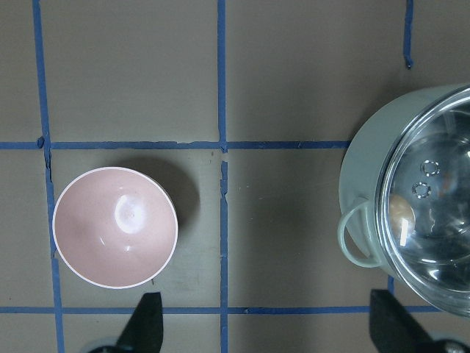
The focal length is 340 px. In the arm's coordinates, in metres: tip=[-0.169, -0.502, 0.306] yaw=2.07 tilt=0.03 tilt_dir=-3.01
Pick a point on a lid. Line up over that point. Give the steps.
Lid: pixel (423, 195)
Spot straight below the gripper: (245, 200)
Error right in the picture ≈ 0.227 m
Error up in the picture ≈ 0.007 m
Picture right, in the arm's axes = (cos(yaw), sin(yaw)) = (cos(2.07), sin(2.07)) = (-0.479, 0.878)
Picture up, in the arm's axes = (-sin(yaw), cos(yaw)) = (-0.878, -0.479)
Move = error right × picture right + error up × picture up = 0.227 × (-0.479, 0.878) + 0.007 × (-0.878, -0.479) = (-0.115, 0.196) m
Goal = tip + move = (-0.169, -0.502) + (-0.115, 0.196) = (-0.284, -0.306) m
Length of the move = √((-0.115)² + 0.196²) = 0.227 m
Already lined up (within 0.02 m)? 0.227 ≥ 0.02, so no
